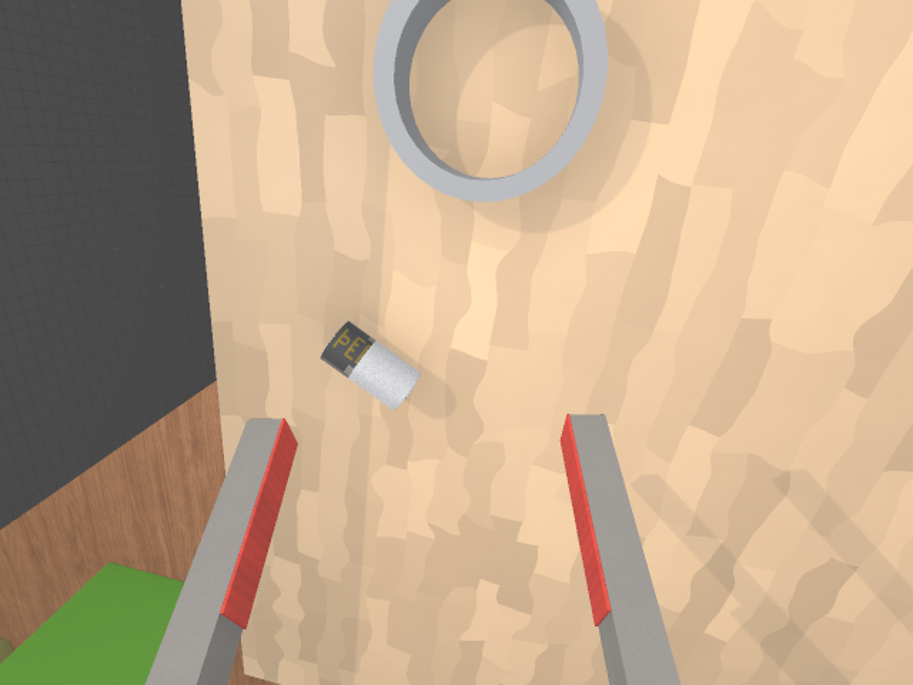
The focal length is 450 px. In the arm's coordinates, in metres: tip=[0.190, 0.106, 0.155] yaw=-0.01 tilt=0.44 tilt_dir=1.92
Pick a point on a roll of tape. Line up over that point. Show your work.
Roll of tape: pixel (405, 130)
Where the gripper would land: (483, 292)
Gap right in the picture ~ -0.030 m
Gap up in the picture ~ 0.078 m
Picture right, in the arm's axes = (cos(yaw), sin(yaw)) = (cos(-0.01), sin(-0.01)) = (1.000, -0.010)
Picture up, in the arm's axes = (-sin(yaw), cos(yaw)) = (0.010, 1.000)
Move = gap right * picture right + gap up * picture up = -0.030 * (1.000, -0.010) + 0.078 * (0.010, 1.000) = (-0.029, 0.078) m
Target = tip + move = (0.190, 0.106) + (-0.029, 0.078) = (0.161, 0.184) m
Distance to move = sqrt((-0.029)**2 + 0.078**2) = 0.083 m
Lined up to begin with (within 0.02 m)? 0.083 >= 0.02, so no
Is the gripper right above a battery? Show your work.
Battery: pixel (370, 366)
Where the gripper would land: (483, 292)
Gap right in the picture ~ -0.058 m
Gap up in the picture ~ -0.036 m
Picture right, in the arm's axes = (cos(yaw), sin(yaw)) = (cos(-0.01), sin(-0.01)) = (1.000, -0.010)
Picture up, in the arm's axes = (-sin(yaw), cos(yaw)) = (0.010, 1.000)
Move = gap right * picture right + gap up * picture up = -0.058 * (1.000, -0.010) + (-0.036) * (0.010, 1.000) = (-0.058, -0.035) m
Target = tip + move = (0.190, 0.106) + (-0.058, -0.035) = (0.132, 0.071) m
Distance to move = sqrt((-0.058)**2 + (-0.035)**2) = 0.068 m
Lined up (within 0.02 m)? 0.068 >= 0.02, so no
